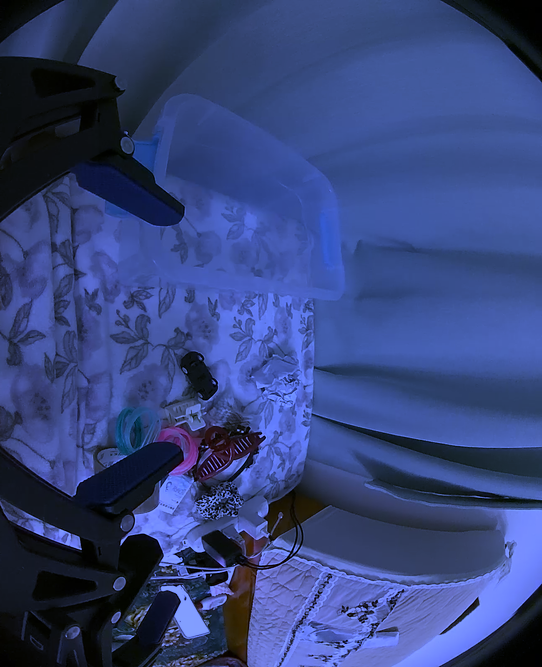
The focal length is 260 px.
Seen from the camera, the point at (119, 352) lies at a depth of 28.9 cm.
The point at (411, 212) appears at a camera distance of 36.4 cm.
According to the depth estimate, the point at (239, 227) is 43.8 cm from the camera.
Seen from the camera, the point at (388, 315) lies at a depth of 43.2 cm.
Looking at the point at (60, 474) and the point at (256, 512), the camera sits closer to the point at (60, 474).
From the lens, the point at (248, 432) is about 37.7 cm away.
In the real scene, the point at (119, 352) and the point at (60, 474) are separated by 16.9 cm, point to point.
